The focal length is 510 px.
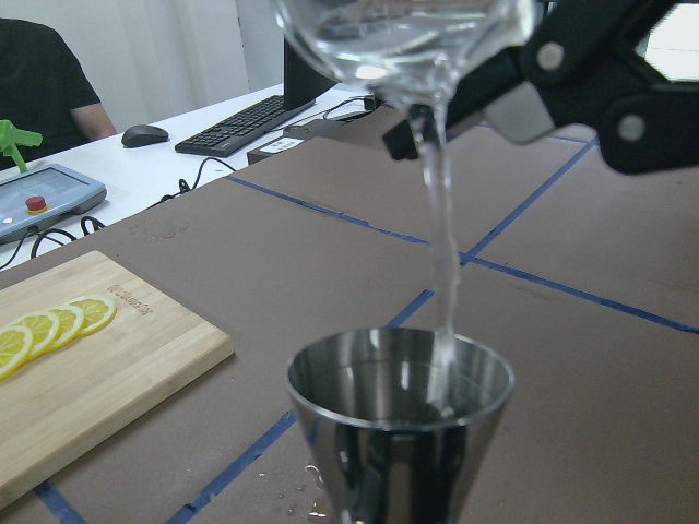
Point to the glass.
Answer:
[405,39]

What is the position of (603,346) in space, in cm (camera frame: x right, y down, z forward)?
(20.1, 6.5, 40.4)

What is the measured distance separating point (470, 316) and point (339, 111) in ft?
3.343

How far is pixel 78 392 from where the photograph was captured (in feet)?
1.206

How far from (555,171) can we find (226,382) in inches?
21.07

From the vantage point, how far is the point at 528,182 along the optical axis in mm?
675

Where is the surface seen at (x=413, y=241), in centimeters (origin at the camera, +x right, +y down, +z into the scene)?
(7.0, -2.6, 56.2)

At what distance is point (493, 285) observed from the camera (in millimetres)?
483

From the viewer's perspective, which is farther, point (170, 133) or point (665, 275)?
point (170, 133)

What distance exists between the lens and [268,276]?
1.696ft

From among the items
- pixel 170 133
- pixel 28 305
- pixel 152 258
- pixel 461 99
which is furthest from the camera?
pixel 170 133

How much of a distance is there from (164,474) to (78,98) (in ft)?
4.374

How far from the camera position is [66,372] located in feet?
1.266

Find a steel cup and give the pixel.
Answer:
(400, 420)

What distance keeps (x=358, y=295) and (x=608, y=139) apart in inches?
14.82

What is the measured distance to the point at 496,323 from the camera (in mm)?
436

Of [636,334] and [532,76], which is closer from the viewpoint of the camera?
[532,76]

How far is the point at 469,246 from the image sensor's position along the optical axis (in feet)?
1.789

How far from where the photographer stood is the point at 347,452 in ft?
0.504
